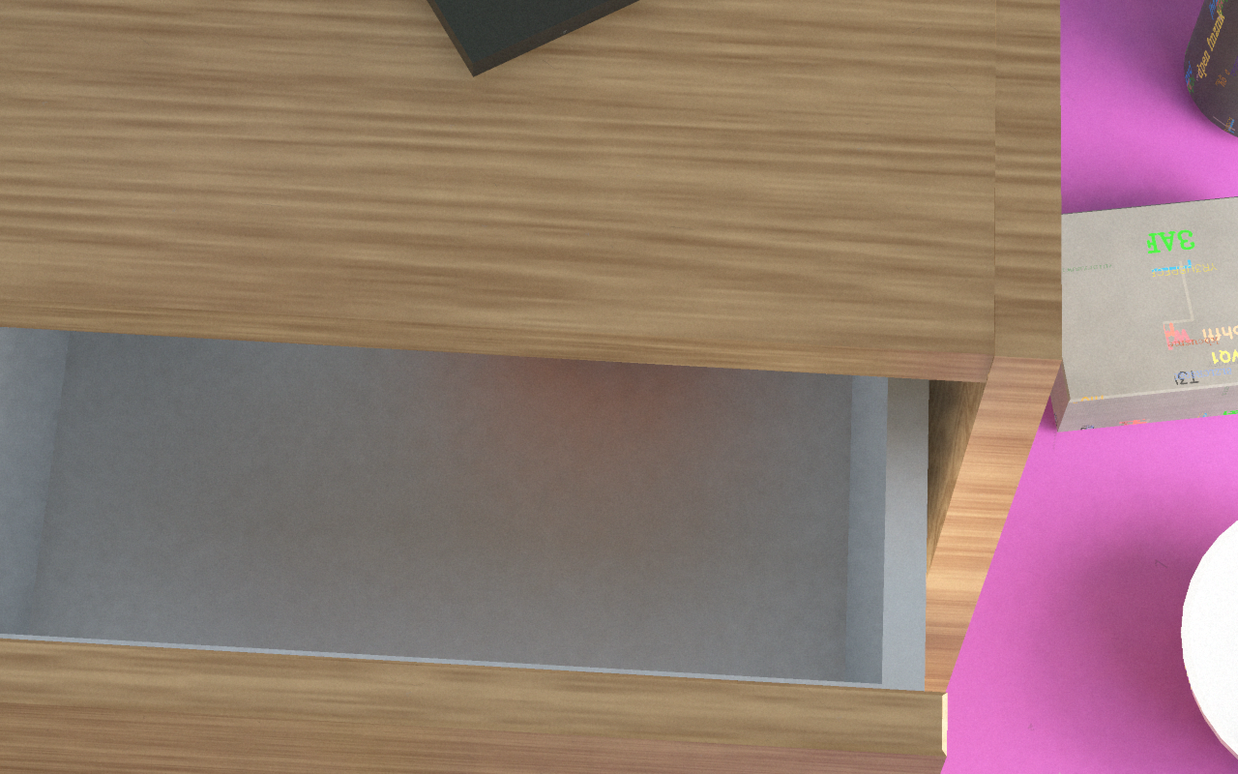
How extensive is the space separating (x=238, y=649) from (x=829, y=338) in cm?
12.4

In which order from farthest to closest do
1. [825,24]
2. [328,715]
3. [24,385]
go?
[24,385]
[825,24]
[328,715]

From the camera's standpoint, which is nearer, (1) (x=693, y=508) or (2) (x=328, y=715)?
(2) (x=328, y=715)

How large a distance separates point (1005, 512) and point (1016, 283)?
7.6 cm

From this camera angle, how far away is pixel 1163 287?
3.736 ft

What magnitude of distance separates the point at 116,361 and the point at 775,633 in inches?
6.33

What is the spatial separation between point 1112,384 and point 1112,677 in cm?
10.5

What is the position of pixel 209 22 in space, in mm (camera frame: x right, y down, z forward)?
(-78, -70, 598)

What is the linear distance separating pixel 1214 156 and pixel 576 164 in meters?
0.65

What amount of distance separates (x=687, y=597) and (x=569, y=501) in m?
0.03

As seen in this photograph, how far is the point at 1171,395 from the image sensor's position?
3.692 feet

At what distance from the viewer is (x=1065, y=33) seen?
1.22 m

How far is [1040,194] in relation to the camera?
58.6cm

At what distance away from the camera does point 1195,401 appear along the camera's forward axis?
113.4 centimetres

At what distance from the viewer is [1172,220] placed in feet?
3.77

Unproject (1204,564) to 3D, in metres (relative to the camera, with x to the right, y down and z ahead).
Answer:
(0.202, 0.061, 1.079)

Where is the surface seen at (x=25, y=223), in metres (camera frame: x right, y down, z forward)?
(-0.110, -0.030, 0.580)

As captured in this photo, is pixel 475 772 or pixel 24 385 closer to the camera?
pixel 475 772

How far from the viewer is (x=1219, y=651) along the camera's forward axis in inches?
43.25

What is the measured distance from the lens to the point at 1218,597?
109.7 centimetres

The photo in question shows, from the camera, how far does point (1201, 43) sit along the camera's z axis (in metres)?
1.17

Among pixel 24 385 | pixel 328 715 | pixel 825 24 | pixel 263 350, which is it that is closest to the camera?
pixel 328 715
